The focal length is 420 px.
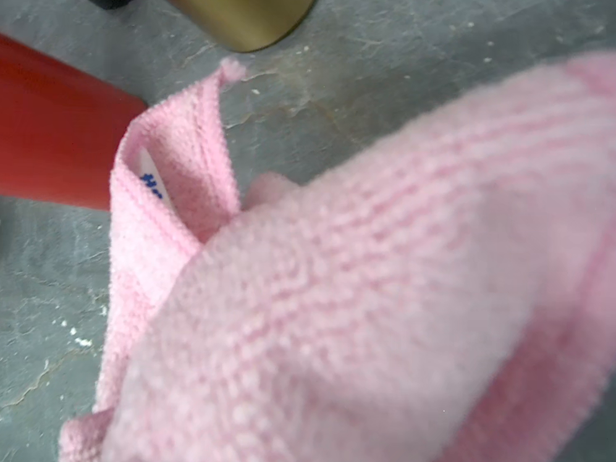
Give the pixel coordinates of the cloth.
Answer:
[355, 298]

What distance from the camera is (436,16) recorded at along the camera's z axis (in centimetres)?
16.6

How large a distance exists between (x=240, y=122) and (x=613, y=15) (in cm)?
12.9

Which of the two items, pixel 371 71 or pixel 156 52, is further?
pixel 156 52

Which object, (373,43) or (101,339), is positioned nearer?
(373,43)

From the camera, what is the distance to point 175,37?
0.681ft

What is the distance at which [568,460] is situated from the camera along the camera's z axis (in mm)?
149

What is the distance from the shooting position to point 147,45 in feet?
0.703

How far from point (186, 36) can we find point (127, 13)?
0.053 metres

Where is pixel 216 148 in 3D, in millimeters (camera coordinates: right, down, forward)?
(-20, -16, 86)

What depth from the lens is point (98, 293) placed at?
21.6cm

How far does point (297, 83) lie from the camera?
18.2 centimetres

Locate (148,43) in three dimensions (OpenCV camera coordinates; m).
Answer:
(-0.090, -0.100, 0.215)

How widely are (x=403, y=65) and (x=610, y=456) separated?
0.126 m

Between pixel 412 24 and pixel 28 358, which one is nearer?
pixel 412 24

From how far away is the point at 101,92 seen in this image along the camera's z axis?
0.175m

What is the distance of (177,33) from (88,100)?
0.222 feet

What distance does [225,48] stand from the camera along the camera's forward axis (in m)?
0.196
